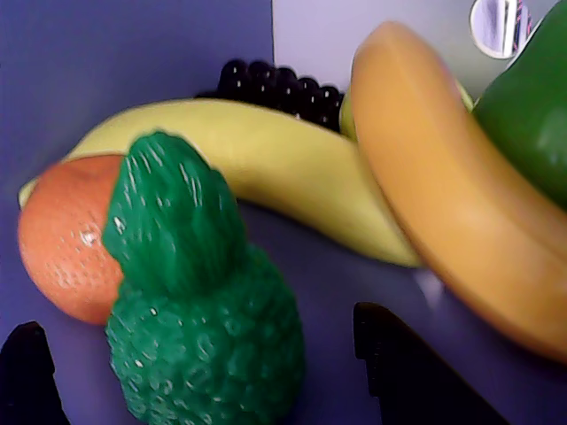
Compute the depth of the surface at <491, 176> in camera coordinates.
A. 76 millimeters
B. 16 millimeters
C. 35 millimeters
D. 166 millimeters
D
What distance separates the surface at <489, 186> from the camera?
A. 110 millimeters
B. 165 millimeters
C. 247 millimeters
B
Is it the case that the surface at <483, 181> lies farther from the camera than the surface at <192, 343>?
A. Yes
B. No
A
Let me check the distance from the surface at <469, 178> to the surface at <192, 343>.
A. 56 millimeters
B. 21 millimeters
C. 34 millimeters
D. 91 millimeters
D
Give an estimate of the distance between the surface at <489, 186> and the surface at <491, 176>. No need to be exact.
3 millimeters
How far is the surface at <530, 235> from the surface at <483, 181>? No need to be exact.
20 millimeters
